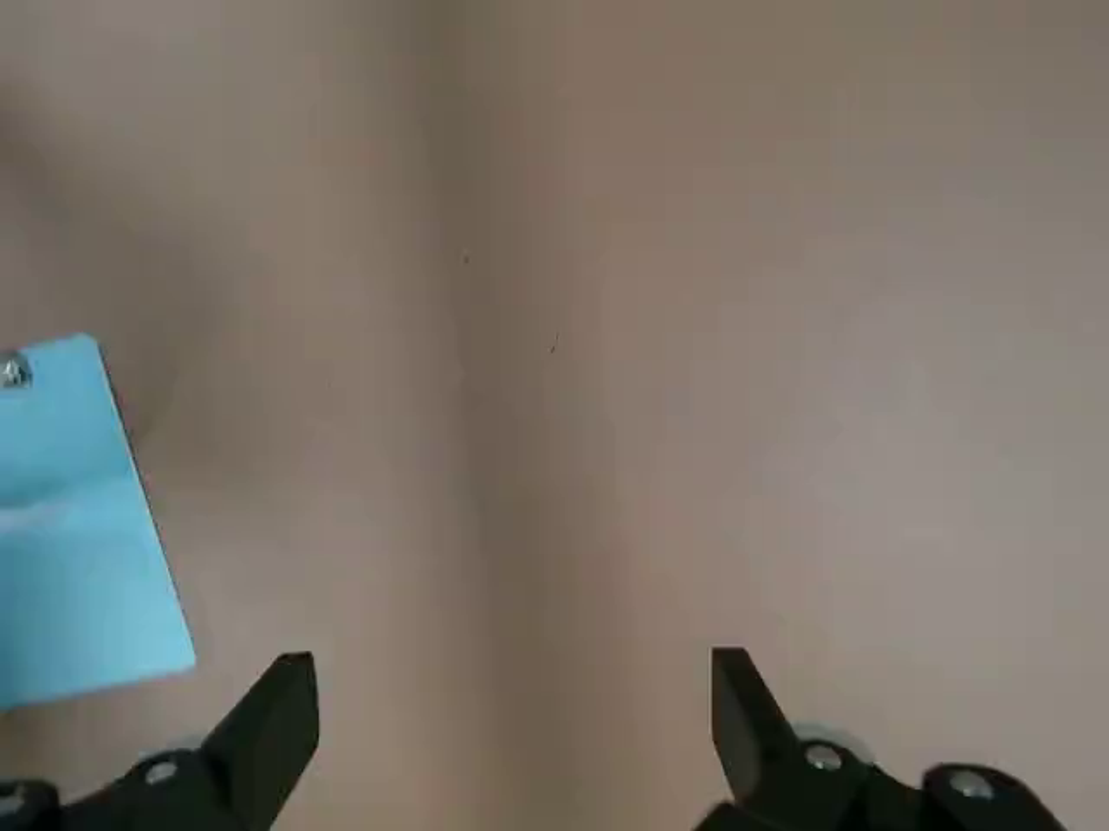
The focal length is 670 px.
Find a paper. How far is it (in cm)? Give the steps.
Location: (90, 610)
Edges: (24, 349), (98, 687)
Size in pixels = √((98 - 24)² + (687 - 349)²) = 346 px
Real size ≈ 30.6 cm
Distance from the camera = focal length · real size / size in pixels = 670 · 30.6 / 346 = 59.3 cm
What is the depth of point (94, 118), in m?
0.539
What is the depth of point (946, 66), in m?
0.519
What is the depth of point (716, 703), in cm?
13.6
